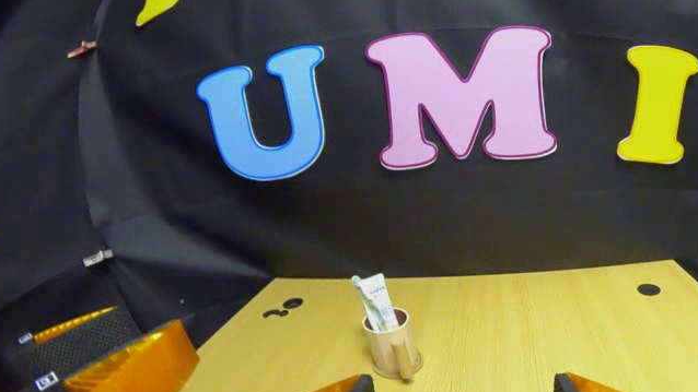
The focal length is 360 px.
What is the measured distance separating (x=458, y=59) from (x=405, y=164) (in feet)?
0.863

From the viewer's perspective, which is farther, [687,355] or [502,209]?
[502,209]

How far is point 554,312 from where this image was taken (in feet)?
1.904

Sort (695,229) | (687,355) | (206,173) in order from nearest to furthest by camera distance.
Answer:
1. (687,355)
2. (695,229)
3. (206,173)

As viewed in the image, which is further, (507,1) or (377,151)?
(377,151)

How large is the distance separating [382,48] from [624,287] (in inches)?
31.33

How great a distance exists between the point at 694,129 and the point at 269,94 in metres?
0.930

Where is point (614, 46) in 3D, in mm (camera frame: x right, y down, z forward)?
(475, -356, 480)

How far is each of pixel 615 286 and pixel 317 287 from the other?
782 mm

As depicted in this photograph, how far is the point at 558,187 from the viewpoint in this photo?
0.630 meters

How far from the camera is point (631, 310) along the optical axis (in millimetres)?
495

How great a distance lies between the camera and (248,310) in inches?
35.08

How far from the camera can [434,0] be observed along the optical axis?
569 millimetres

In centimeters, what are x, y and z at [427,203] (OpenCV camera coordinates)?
(16.8, 1.8, 74.2)

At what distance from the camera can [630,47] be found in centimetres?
46.4

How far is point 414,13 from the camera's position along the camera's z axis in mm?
592

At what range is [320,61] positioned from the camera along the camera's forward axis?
682mm

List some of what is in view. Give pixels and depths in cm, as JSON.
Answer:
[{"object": "white toothpaste tube", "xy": [377, 300], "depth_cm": 47.6}]
